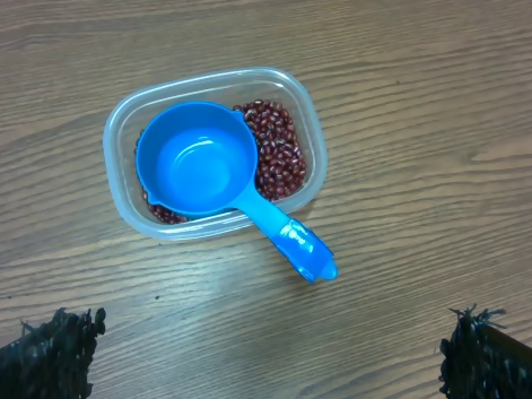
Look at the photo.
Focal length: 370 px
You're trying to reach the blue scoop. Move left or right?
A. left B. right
A
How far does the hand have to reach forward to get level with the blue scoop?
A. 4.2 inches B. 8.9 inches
B
